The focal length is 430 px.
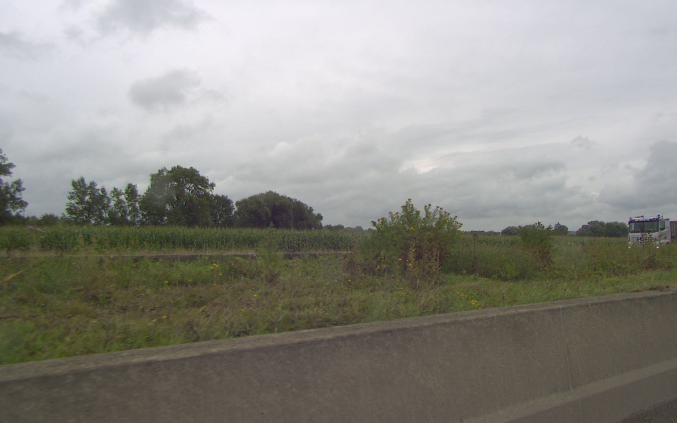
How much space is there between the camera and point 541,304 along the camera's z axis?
3435 millimetres

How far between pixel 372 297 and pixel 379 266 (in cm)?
226

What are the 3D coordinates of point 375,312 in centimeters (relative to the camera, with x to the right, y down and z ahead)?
(26, 68, 300)

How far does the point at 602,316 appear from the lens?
3.73 metres

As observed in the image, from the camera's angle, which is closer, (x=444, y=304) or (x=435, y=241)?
(x=444, y=304)

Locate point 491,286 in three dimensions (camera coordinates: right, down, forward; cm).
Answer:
(160, 76, 457)

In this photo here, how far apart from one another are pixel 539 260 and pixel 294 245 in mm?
33120

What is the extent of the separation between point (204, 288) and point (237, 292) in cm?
37

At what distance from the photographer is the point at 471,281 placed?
4.90 metres

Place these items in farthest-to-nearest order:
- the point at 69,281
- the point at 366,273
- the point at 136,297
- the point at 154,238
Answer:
1. the point at 154,238
2. the point at 366,273
3. the point at 69,281
4. the point at 136,297

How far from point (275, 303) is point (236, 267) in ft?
6.06

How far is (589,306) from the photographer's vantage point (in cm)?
364

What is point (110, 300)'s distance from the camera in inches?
131

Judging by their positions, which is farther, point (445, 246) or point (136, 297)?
point (445, 246)

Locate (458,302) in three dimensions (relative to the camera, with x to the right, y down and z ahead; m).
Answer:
(0.92, 0.68, 3.32)

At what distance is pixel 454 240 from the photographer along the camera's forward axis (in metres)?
6.36

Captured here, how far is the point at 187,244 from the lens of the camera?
3427 cm

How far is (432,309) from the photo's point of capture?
326cm

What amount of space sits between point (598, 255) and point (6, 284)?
8.26 meters

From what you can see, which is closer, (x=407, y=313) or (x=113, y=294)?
(x=407, y=313)

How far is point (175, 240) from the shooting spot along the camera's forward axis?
3338cm

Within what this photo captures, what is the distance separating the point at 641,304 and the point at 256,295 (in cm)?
359

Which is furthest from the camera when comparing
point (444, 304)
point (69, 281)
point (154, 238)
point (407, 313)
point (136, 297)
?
point (154, 238)
